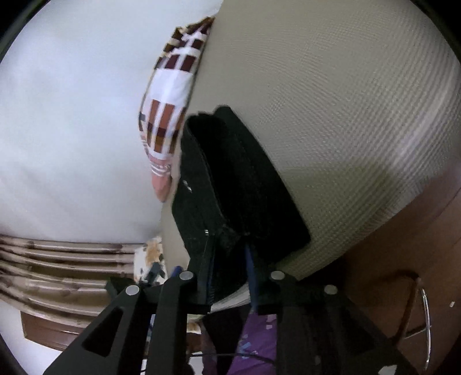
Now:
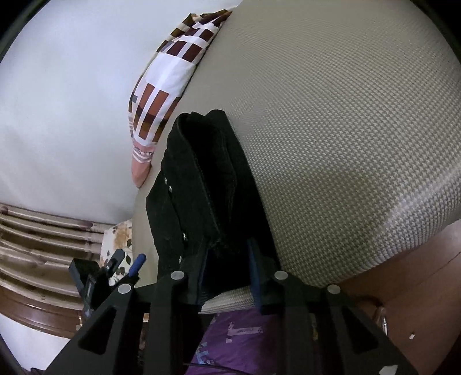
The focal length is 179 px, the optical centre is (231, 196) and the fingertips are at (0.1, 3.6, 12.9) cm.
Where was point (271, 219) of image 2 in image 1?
[302, 210]
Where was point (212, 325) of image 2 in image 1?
[250, 315]
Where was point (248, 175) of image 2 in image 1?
[268, 165]
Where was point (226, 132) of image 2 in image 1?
[235, 127]
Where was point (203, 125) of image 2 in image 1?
[210, 122]
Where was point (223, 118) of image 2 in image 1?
[230, 114]
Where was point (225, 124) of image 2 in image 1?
[234, 120]
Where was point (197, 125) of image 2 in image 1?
[204, 123]
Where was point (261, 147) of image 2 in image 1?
[276, 137]
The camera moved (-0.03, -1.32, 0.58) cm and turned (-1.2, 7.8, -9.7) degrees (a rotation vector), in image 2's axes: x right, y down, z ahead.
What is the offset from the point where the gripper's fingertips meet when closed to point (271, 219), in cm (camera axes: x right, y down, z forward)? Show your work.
Match in image 1: (302, 210)
Lens distortion: small
With the camera's turn undone = (302, 210) rotated by (1.2, -7.8, 9.7) degrees = (272, 215)
Shift in y = 215 − 219 = -4 px, too small to triangulate
Estimated depth ≈ 14.1 cm
Right of the camera = (x − centre x) × depth ÷ focal length = (271 − 231) × 14.1 ÷ 179 = 3.2 cm
Down from the camera = (y − centre y) × depth ÷ focal length = (219 − 196) × 14.1 ÷ 179 = 1.8 cm
From the fingertips = (right, down, depth) − fingertips = (3.2, 1.8, 14.1) − (0.1, 3.6, 12.9) = (3.1, -1.8, 1.2) cm
Between the fingers? no
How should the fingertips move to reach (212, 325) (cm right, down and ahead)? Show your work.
Match in image 1: (250, 315)
Lens distortion: too large to triangulate
Estimated depth ≈ 18.5 cm
Right of the camera ≈ -2.4 cm
Down from the camera ≈ 16.6 cm
From the fingertips = (right, down, depth) − fingertips = (-2.4, 16.6, 18.5) − (0.1, 3.6, 12.9) = (-2.5, 13.0, 5.6) cm
Between the fingers? no
